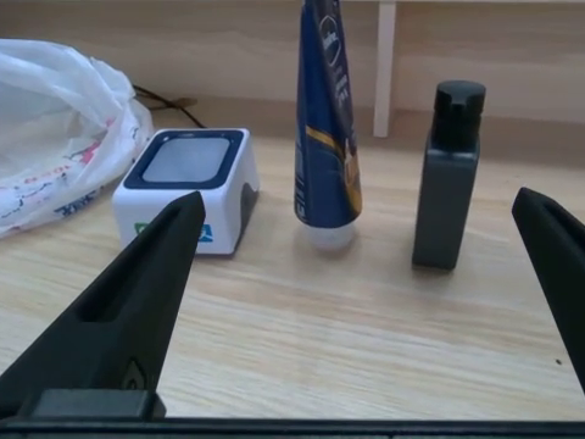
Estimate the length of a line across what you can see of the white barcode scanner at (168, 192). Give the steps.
Physical size: about 12.7 cm
Opposite edges: (115, 192), (258, 192)
Apparent size = 258 - 115 = 143 px
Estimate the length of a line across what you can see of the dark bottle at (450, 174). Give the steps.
Physical size: about 3.3 cm
Opposite edges: (423, 170), (474, 178)
Apparent size = sqrt((474 - 423)^2 + (178 - 170)^2) = 52 px
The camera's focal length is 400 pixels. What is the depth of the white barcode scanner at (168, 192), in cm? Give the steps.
Depth = focal length * physical size / apparent size = 400 * 12.7 / 143 = 35.5 cm
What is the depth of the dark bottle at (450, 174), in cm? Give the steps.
Depth = focal length * physical size / apparent size = 400 * 3.3 / 52 = 25.4 cm
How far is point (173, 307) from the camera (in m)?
0.10
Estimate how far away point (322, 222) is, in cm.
31.8
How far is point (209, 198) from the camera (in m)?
0.31
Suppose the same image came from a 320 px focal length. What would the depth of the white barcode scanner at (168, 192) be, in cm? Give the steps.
Depth = focal length * physical size / apparent size = 320 * 12.7 / 143 = 28.4 cm
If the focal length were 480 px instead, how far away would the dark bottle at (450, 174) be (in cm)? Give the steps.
Depth = focal length * physical size / apparent size = 480 * 3.3 / 52 = 30.5 cm
